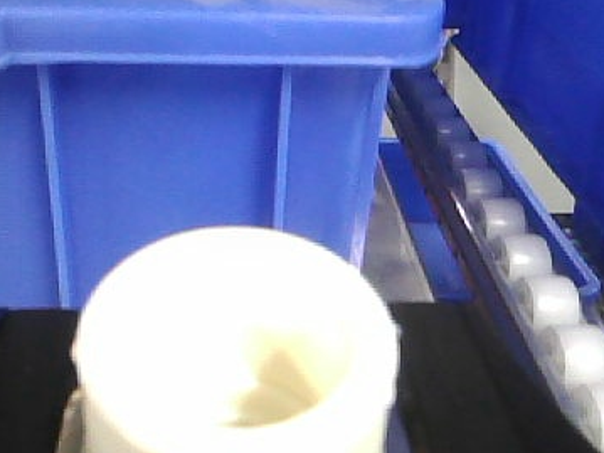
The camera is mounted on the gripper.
depth difference (the surface at column 349, row 138 farther than the blue shelf box at column 36, row 24) (inches) = 2
depth difference (the surface at column 463, row 29 farther than the surface at column 495, row 384) (inches) = 21
the surface at column 69, row 398 range from camera (inches) = 4
the surface at column 253, row 255 z-depth (inches) = 4
the white cylindrical valve at column 233, row 388 camera depth (inches) = 4
camera range to the surface at column 115, row 282 (inches) = 4
